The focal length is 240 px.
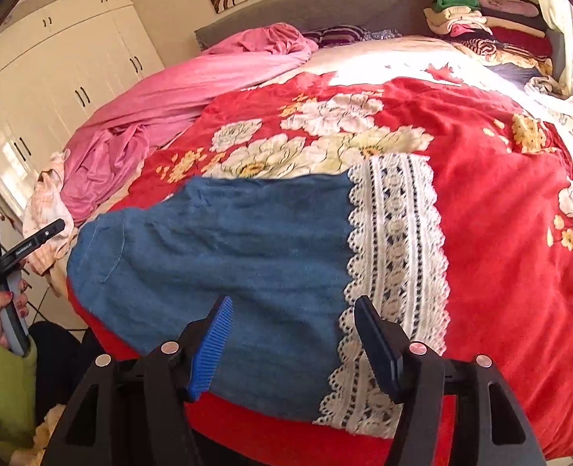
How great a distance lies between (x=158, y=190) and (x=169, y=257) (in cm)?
23.2

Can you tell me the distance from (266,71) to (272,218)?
3.012 ft

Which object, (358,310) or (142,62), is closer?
(358,310)

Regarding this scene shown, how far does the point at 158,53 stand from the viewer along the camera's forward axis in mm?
2083

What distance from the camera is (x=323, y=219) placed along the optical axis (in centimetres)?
18.8

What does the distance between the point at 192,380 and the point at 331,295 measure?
0.111 m

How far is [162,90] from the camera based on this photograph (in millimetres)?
651

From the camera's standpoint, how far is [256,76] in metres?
0.818

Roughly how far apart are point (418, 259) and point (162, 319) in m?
0.222

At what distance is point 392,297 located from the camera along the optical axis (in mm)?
133

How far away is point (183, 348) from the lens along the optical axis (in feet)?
0.240

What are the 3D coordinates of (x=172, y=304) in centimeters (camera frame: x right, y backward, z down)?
(-10.9, -20.7, 6.7)

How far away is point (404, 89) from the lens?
366 millimetres

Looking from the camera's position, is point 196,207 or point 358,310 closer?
point 358,310

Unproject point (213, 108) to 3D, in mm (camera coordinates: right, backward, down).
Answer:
(-239, -691, -403)

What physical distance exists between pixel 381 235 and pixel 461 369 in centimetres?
11.2

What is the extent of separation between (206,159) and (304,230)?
289 mm

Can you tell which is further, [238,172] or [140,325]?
[238,172]

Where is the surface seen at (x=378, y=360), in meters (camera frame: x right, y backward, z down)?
(0.033, -0.073, 0.045)

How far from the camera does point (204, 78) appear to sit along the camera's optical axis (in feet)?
2.315

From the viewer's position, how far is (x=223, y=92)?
29.79 inches

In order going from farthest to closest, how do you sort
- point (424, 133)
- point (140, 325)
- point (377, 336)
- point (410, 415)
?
1. point (424, 133)
2. point (140, 325)
3. point (377, 336)
4. point (410, 415)

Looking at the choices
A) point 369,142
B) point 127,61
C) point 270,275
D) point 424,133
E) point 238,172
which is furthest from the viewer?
point 127,61
